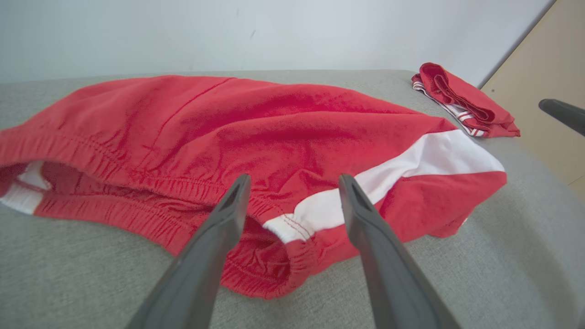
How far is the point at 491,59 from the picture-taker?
2.991ft

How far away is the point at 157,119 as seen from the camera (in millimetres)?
139

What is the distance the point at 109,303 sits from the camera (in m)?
0.108

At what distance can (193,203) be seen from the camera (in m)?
0.135

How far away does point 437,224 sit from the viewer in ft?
0.539

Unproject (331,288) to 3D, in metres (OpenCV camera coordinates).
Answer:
(0.023, 0.074, 0.142)

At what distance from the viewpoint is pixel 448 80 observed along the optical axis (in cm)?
37.2

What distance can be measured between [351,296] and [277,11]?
18.46 inches

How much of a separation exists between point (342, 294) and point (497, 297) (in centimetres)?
14.1

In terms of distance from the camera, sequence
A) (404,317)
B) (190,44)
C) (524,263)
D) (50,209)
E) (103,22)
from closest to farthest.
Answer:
(404,317)
(50,209)
(524,263)
(103,22)
(190,44)

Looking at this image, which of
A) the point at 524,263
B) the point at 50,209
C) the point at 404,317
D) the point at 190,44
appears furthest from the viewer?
the point at 190,44

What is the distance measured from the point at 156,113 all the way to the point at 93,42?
308 millimetres

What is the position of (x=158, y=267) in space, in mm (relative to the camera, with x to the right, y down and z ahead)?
(-78, 53, 124)

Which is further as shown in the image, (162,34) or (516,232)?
(162,34)

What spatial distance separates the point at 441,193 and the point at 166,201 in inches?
7.42

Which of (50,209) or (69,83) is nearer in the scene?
(50,209)

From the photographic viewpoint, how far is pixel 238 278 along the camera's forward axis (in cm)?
12.8

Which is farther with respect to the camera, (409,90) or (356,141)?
(409,90)

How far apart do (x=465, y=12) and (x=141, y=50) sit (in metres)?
0.864

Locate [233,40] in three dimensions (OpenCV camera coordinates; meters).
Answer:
(-0.115, -0.249, 0.403)

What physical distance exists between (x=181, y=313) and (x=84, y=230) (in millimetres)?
122

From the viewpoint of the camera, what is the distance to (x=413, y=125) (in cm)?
17.0

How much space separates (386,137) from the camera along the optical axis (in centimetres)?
16.9
